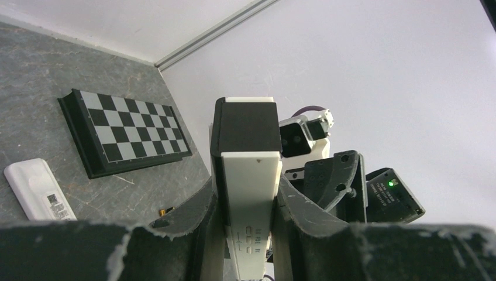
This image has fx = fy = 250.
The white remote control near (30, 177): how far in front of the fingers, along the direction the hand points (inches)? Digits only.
3.8
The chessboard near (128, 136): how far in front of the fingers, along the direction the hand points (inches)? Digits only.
10.1
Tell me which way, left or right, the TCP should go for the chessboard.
left
